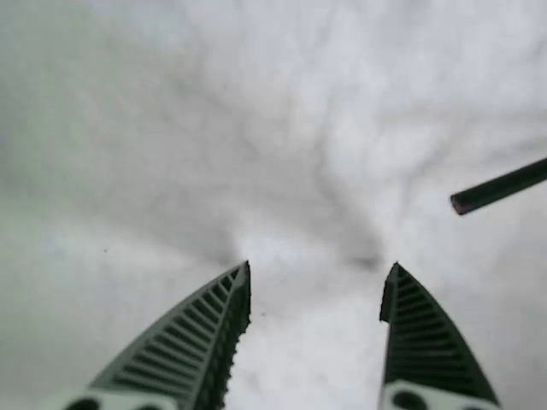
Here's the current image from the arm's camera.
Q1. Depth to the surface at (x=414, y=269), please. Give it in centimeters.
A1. Approximately 12.4 cm.

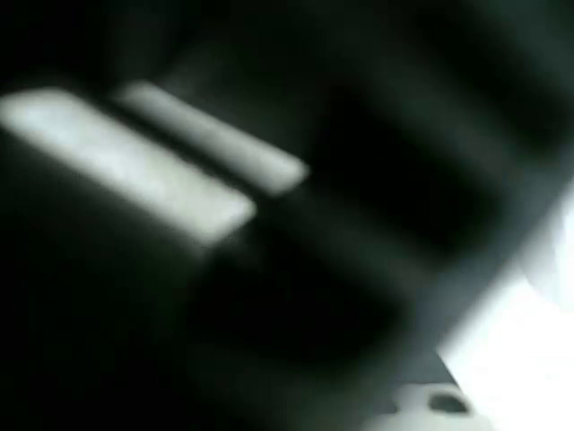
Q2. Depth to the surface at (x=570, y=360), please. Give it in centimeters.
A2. Approximately 14.1 cm.

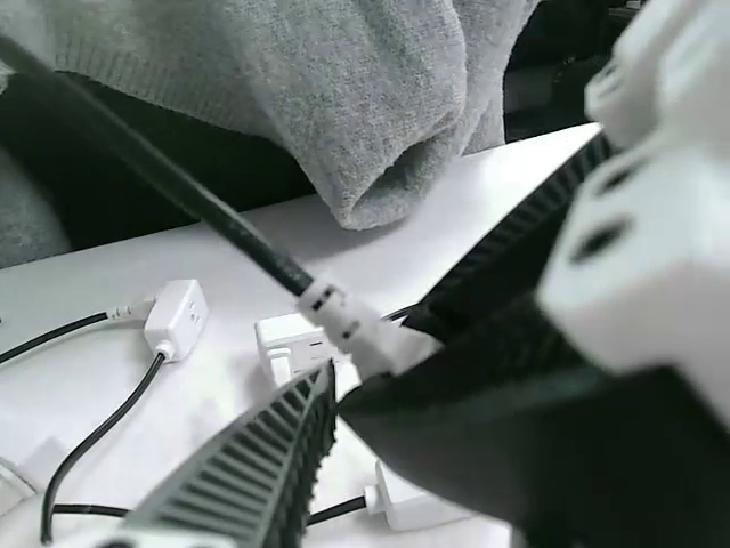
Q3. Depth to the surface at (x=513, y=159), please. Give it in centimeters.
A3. Approximately 41.1 cm.

